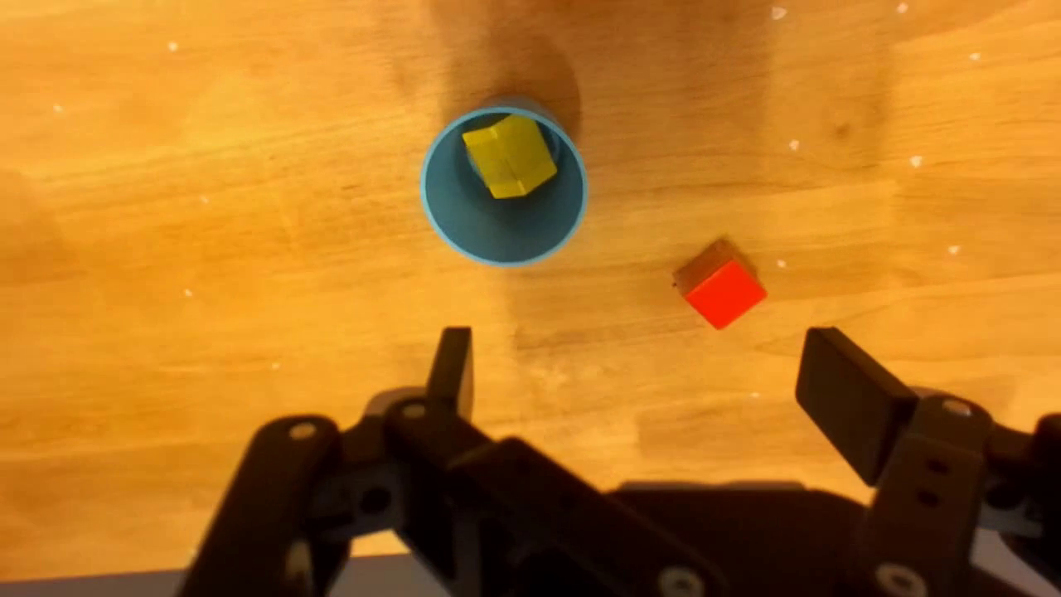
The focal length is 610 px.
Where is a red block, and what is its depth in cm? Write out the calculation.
Pixel: (720, 287)
Opposite edges: (697, 254), (744, 313)
Size in the image = √((744 − 697)² + (313 − 254)²) = 75 px
Real size ≈ 4.6 cm
Distance = focal length × real size ÷ size in the image = 610 × 4.6 ÷ 75 = 37.4 cm
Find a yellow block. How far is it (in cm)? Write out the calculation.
Pixel: (510, 158)
Opposite edges: (496, 123), (527, 194)
Size in the image = √((527 − 496)² + (194 − 123)²) = 77 px
Real size ≈ 3.9 cm
Distance = focal length × real size ÷ size in the image = 610 × 3.9 ÷ 77 = 30.9 cm
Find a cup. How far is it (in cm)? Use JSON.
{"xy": [501, 240], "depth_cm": 31.9}
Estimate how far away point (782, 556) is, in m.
0.08
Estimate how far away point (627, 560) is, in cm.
7.2
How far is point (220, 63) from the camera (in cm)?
34.5
